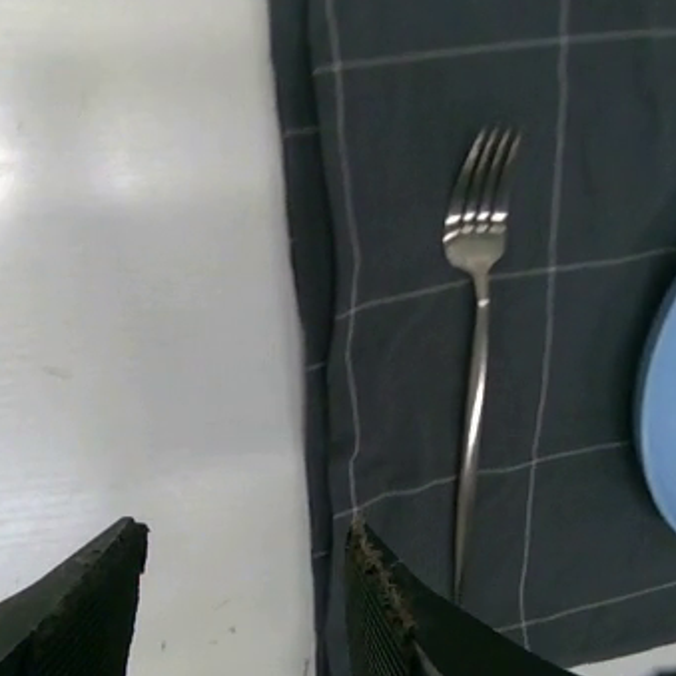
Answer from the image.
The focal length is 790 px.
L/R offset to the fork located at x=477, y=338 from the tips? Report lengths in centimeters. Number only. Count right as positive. 9.3
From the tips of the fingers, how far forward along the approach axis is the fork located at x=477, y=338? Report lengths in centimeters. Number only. 16.4
